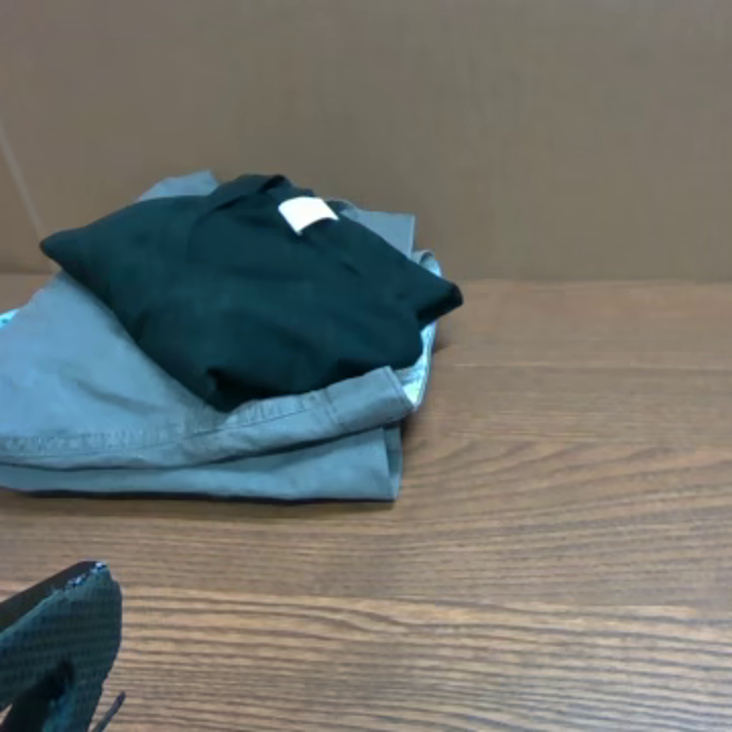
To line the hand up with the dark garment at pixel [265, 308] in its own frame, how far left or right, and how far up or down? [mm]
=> It's 95 mm to the left and 58 mm down.
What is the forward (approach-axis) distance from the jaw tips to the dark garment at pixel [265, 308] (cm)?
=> I'd say 26.9 cm.
